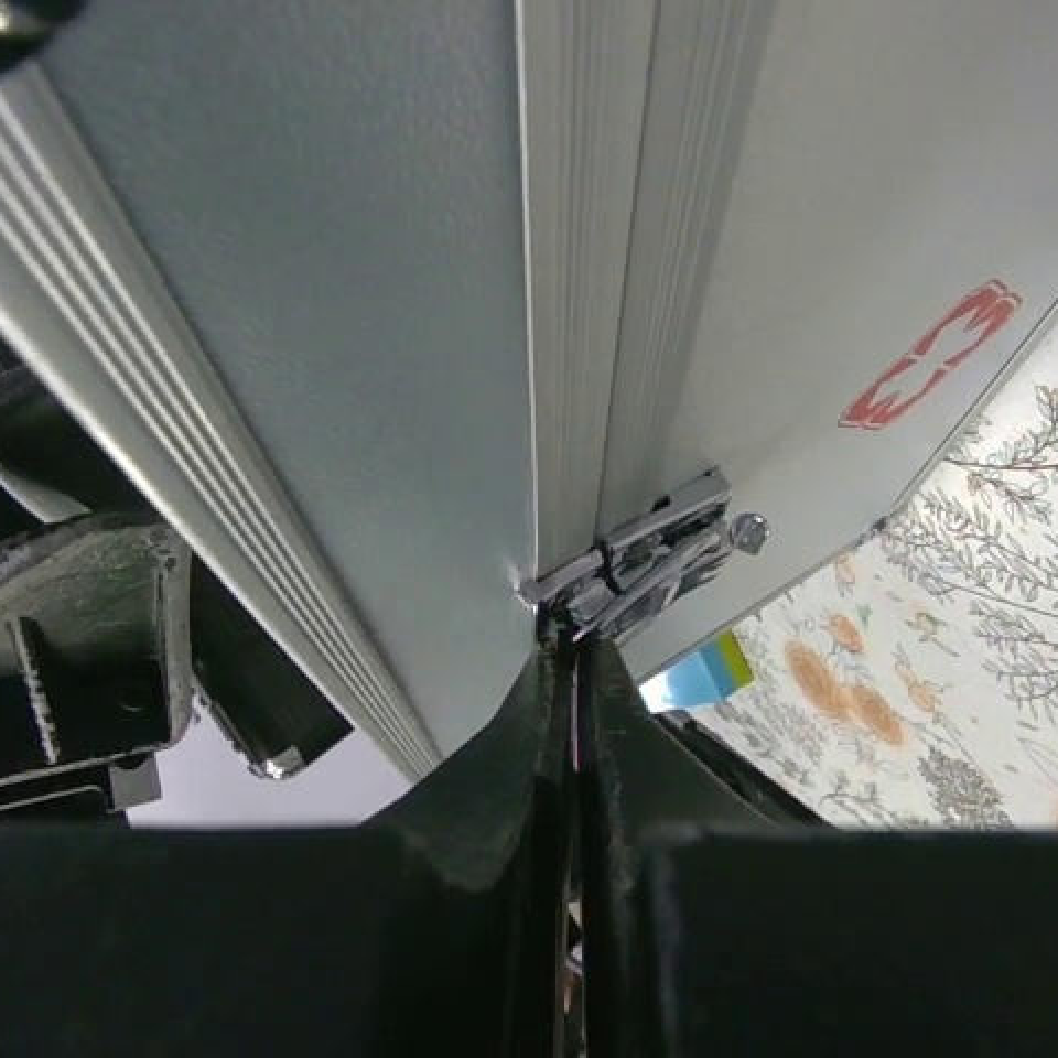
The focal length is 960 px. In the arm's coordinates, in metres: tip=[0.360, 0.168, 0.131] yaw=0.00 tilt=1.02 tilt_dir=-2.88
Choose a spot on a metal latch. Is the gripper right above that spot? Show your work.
Metal latch: pixel (653, 560)
Spot straight below the gripper: (692, 587)
Offset right in the picture ≈ -0.002 m
Offset up in the picture ≈ 0.013 m
Picture right, in the arm's axes = (cos(yaw), sin(yaw)) = (cos(0.00), sin(0.00)) = (1.000, 0.000)
Picture up, in the arm's axes = (-sin(yaw), cos(yaw)) = (0.000, 1.000)
Move = offset right × picture right + offset up × picture up = -0.002 × (1.000, 0.000) + 0.013 × (0.000, 1.000) = (-0.002, 0.013) m
Goal = tip + move = (0.360, 0.168) + (-0.002, 0.013) = (0.358, 0.181) m
Length of the move = √((-0.002)² + 0.013²) = 0.013 m
Lined up (within 0.02 m)? 0.013 < 0.02, so yes
